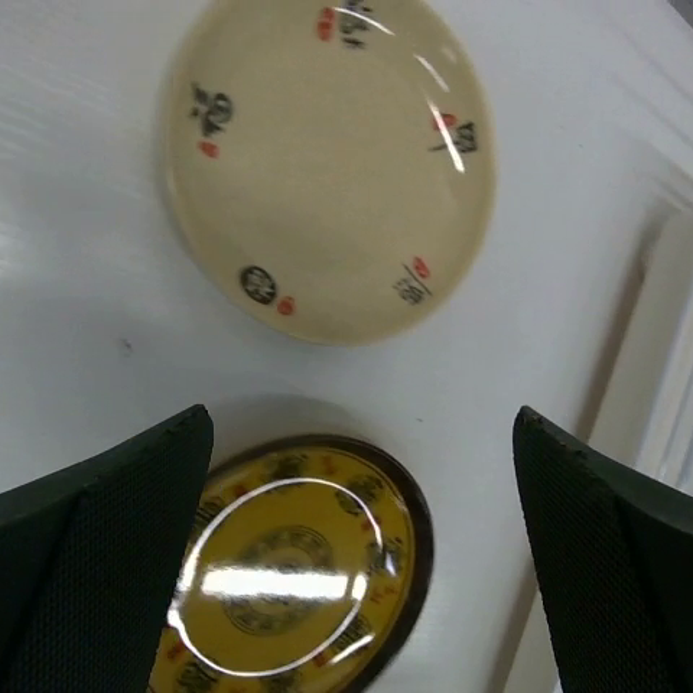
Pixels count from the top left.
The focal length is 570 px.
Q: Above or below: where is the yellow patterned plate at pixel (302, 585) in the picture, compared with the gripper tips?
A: Below
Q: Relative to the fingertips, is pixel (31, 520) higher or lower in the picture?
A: Lower
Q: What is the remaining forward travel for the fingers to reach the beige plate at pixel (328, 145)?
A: About 13.8 centimetres
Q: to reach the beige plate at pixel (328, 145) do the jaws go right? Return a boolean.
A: False
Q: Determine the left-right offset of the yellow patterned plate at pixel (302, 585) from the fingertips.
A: Left by 3.2 centimetres
